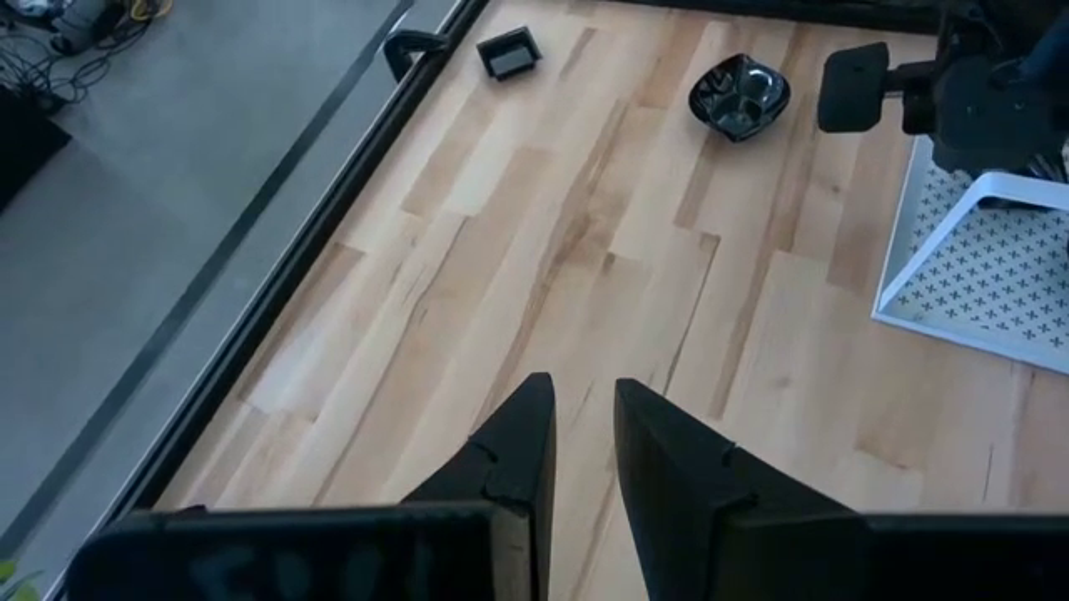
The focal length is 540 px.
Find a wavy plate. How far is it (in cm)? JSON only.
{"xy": [740, 95], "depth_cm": 49.8}
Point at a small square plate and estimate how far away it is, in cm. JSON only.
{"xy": [508, 54], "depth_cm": 60.3}
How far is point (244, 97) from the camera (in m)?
2.124
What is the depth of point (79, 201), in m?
2.023
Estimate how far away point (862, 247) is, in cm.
43.5
